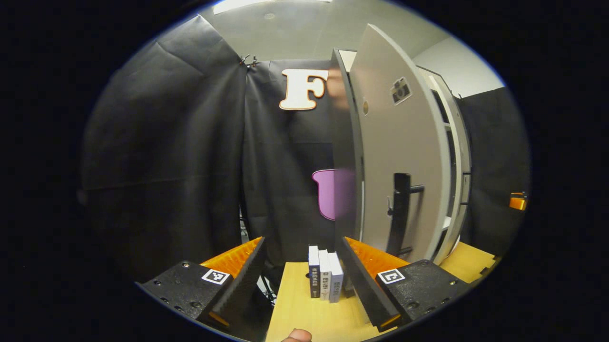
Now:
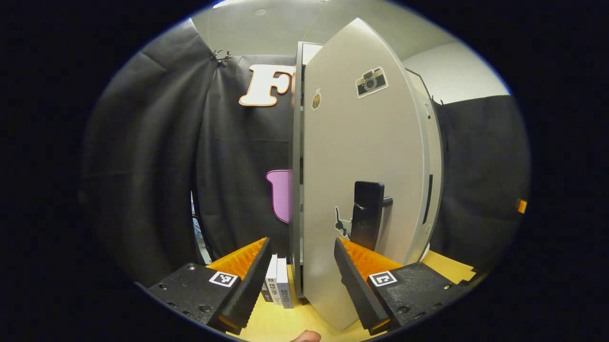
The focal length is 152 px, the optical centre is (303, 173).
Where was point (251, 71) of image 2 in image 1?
[284, 76]
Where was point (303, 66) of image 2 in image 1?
[347, 73]
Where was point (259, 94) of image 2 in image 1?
[297, 98]
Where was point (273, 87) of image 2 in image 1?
[310, 91]
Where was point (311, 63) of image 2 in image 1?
[353, 71]
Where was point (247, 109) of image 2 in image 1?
[288, 113]
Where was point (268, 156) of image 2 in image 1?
[312, 157]
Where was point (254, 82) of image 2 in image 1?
[290, 86]
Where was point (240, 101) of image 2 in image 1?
[281, 106]
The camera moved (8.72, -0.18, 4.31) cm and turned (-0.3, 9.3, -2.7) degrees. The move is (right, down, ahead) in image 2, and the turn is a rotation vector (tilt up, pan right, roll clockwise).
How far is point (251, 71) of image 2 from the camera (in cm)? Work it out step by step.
Match in image 1: (284, 76)
Lens distortion: too large to triangulate
Depth by eye: about 56.6 cm
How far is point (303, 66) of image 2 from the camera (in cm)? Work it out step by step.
Match in image 1: (347, 73)
Lens distortion: too large to triangulate
Depth by eye: about 31.3 cm
